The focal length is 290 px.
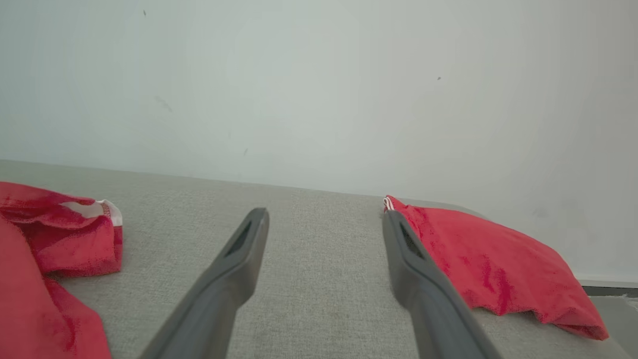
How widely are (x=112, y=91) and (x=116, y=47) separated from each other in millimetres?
86

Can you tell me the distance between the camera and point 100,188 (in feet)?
1.268

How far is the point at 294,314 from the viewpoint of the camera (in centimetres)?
23.9

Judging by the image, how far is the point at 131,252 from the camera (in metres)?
0.275

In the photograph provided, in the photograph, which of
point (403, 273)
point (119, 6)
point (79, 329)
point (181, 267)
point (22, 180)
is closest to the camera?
point (403, 273)

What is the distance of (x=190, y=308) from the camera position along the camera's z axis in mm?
67

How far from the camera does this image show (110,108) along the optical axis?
0.588 metres

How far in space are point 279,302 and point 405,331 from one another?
0.352 ft

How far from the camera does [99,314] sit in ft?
0.708

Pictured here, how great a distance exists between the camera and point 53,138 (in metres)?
0.613

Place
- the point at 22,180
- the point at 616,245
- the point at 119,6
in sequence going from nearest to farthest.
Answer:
1. the point at 22,180
2. the point at 119,6
3. the point at 616,245

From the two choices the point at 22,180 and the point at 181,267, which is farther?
the point at 22,180

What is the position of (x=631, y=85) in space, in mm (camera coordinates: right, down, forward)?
(658, -198, 565)

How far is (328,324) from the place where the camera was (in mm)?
236

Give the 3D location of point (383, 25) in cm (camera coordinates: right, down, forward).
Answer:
(11.9, -28.2, 52.8)

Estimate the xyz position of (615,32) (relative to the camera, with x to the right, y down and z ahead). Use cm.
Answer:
(58.2, -28.8, 52.6)

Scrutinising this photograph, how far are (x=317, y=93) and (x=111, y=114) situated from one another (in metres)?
0.417

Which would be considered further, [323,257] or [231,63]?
[231,63]

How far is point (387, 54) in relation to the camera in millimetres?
548

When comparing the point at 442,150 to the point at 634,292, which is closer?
the point at 442,150

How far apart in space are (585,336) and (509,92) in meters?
0.471

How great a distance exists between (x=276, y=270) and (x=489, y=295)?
202 mm

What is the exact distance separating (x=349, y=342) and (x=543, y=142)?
643 millimetres
